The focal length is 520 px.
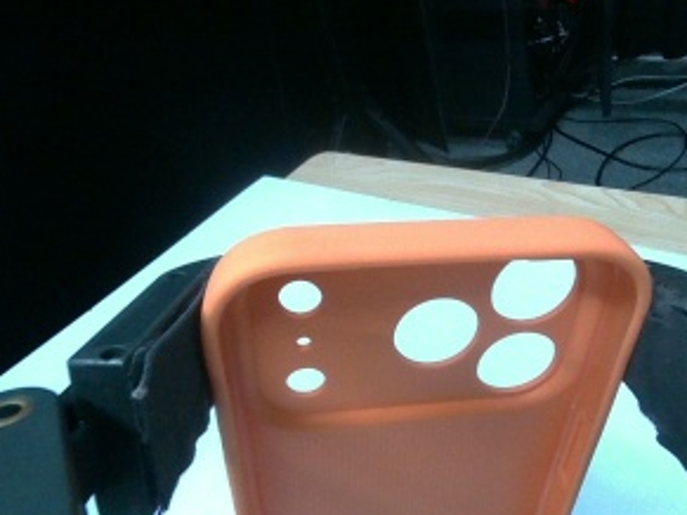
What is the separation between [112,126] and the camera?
1074mm

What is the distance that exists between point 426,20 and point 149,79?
73.9cm

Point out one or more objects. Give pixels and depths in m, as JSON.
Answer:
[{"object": "case", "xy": [402, 476], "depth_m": 0.104}]

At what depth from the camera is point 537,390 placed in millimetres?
95

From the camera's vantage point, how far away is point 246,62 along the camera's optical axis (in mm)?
1314

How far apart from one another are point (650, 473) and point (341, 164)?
0.479 meters

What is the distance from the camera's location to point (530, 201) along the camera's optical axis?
1.553 feet

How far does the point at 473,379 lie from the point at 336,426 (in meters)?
0.027

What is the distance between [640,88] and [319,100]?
45.83 inches

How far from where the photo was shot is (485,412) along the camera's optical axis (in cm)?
9.5

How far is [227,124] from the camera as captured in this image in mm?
1308

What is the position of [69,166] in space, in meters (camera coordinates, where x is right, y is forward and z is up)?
(-0.528, 1.019, 0.176)

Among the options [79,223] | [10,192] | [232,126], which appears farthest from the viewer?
[232,126]

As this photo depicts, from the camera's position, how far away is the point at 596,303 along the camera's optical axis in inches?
3.38

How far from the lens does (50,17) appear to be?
95.2 centimetres

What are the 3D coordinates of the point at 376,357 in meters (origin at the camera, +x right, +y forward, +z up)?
(0.006, 0.091, -0.018)

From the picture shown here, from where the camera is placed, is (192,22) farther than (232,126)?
No

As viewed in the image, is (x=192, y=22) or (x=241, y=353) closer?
(x=241, y=353)
